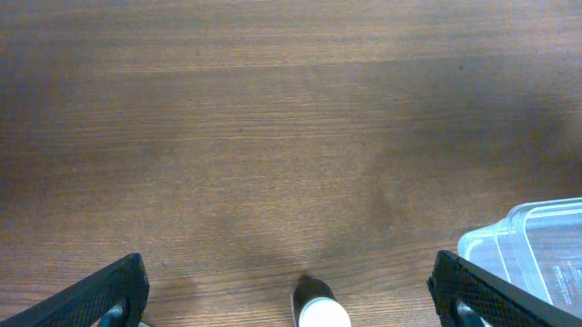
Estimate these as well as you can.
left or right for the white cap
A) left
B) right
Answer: B) right
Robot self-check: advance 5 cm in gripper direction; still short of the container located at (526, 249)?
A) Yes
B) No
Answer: A) Yes
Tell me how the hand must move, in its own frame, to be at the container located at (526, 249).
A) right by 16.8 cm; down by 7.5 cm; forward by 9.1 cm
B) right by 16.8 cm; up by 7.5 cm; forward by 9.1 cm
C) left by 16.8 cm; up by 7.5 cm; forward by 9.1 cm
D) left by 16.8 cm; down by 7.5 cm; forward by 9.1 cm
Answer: A) right by 16.8 cm; down by 7.5 cm; forward by 9.1 cm
